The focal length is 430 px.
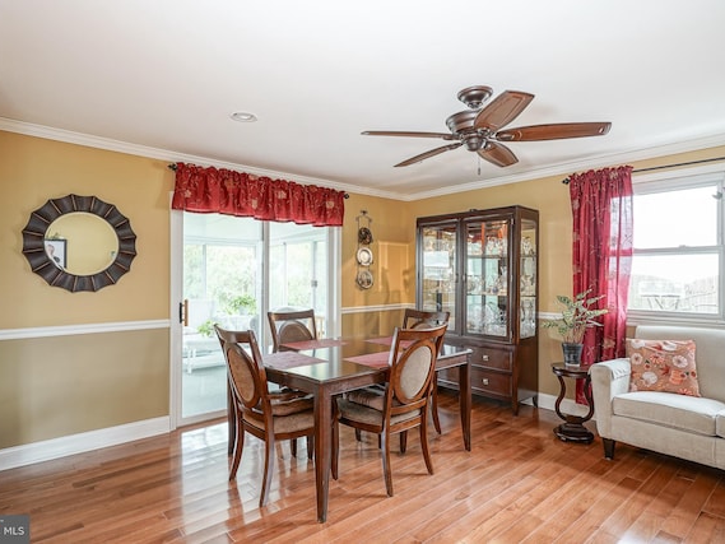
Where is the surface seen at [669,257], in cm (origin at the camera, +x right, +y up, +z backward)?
(258, 12, -371)

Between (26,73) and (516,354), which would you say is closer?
(26,73)

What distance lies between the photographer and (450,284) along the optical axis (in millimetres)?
4732

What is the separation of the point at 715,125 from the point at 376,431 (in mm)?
3246

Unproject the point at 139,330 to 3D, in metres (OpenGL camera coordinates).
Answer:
(-1.85, -0.49, -3.51)

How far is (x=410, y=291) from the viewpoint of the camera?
5.77m

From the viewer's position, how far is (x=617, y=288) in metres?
3.72

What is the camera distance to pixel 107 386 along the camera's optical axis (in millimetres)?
3339

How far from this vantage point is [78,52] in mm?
2045

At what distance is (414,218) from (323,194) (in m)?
1.51

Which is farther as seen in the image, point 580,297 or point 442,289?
point 442,289

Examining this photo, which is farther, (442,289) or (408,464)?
(442,289)

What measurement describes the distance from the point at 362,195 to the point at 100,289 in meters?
3.03

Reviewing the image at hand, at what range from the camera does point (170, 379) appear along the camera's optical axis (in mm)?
3671

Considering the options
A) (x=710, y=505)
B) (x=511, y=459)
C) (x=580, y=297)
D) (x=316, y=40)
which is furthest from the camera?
(x=580, y=297)

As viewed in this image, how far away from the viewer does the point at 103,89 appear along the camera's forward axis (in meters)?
2.45

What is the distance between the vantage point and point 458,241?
4.62 m

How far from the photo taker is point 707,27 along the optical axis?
194 cm

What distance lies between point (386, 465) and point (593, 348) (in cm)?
232

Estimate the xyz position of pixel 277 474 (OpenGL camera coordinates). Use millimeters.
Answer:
(-572, -1354, -2856)

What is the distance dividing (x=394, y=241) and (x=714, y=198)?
126 inches

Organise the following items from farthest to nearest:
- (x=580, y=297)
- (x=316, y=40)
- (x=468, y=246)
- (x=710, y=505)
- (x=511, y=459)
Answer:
(x=468, y=246), (x=580, y=297), (x=511, y=459), (x=710, y=505), (x=316, y=40)

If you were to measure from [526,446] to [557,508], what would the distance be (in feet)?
2.99
